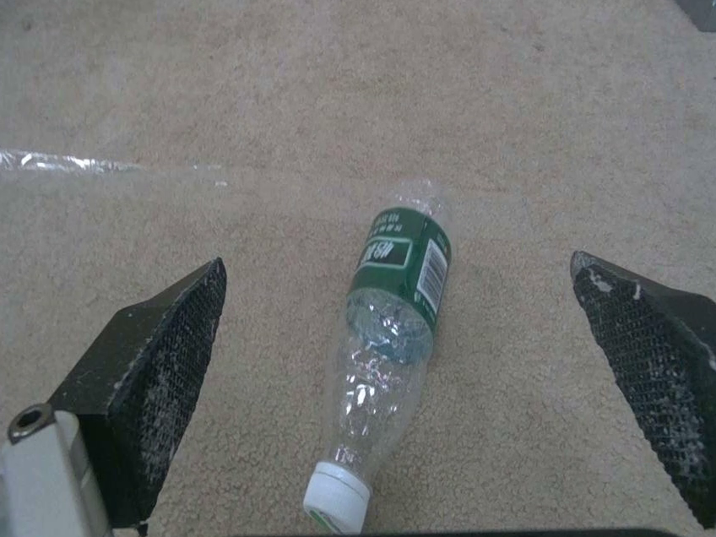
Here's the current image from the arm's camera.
Q: Would the spot at (275, 440) be farther from the viewpoint than the spot at (549, 279)?
A: No.
Q: From the camera's viewpoint, is the spot at (715, 209) closer in than the spot at (549, 308)?
A: No.
Q: Estimate the distance from the camera to the spot at (535, 373).
A: 0.286 m.
Q: What's the depth of the spot at (602, 45) in this frame?
A: 0.512 m.
